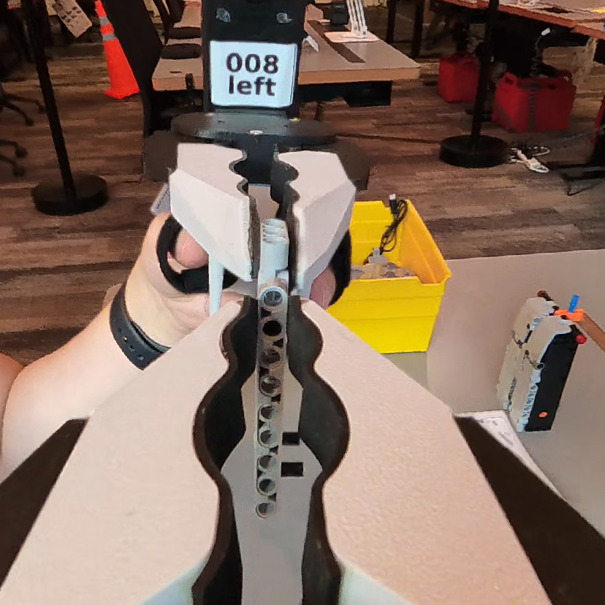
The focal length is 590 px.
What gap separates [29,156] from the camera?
3.780 meters

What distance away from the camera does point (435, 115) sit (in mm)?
4401

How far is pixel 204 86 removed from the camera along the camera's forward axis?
28.6cm

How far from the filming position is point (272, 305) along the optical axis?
0.144m

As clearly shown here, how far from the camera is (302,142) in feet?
0.846

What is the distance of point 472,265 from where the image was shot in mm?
846

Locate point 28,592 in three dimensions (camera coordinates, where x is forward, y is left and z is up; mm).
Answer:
(64, 32, -34)

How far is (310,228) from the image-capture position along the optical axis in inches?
6.86

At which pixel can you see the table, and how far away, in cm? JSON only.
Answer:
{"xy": [588, 449], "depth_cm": 53.4}

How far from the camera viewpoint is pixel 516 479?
3.26 inches

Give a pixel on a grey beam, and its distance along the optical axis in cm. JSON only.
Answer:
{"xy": [266, 411], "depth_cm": 14.5}

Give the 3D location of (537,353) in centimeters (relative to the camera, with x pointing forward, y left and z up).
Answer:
(51.6, -20.2, -4.6)

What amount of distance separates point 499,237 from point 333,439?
2.675 meters
